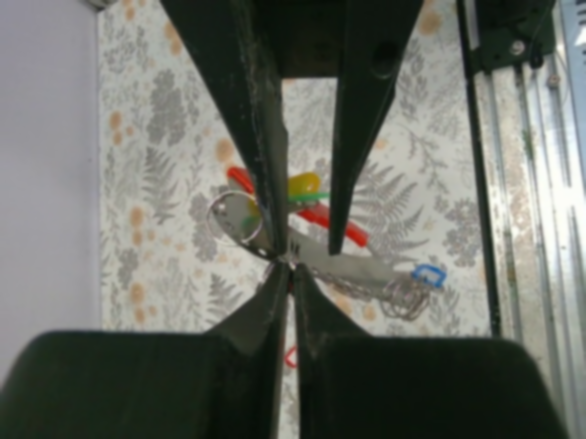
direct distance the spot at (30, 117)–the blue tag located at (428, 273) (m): 0.75
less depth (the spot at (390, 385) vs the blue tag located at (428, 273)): spot at (390, 385)
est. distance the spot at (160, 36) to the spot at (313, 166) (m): 0.43
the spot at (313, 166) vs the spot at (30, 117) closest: spot at (313, 166)
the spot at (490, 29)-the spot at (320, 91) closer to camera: spot at (490, 29)
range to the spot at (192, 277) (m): 0.61
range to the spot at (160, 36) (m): 0.68
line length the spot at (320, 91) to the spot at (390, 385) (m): 0.52
